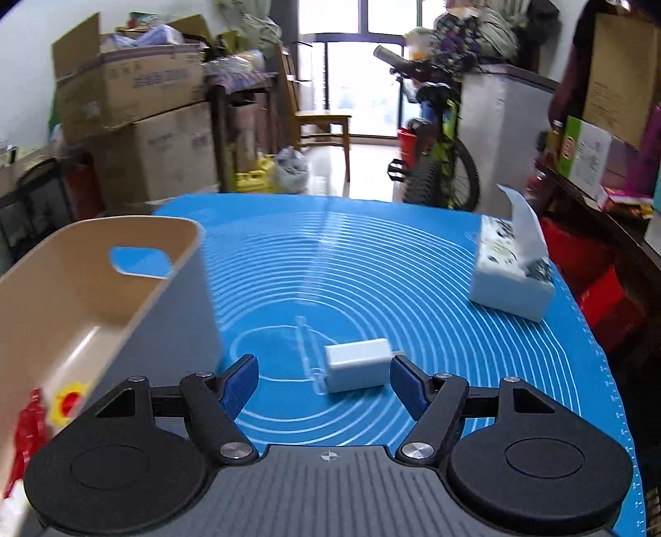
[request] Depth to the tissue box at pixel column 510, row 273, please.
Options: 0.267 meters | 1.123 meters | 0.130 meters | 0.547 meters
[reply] 0.267 meters
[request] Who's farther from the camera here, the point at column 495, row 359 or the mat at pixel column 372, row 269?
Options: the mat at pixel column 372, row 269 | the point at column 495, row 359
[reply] the mat at pixel column 372, row 269
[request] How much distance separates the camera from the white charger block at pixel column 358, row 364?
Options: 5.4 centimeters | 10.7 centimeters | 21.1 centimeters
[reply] 21.1 centimeters
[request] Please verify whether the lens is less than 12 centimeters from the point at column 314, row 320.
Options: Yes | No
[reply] No
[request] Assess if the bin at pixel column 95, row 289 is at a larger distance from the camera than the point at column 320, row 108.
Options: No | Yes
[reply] No
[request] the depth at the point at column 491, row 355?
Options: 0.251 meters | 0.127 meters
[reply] 0.251 meters
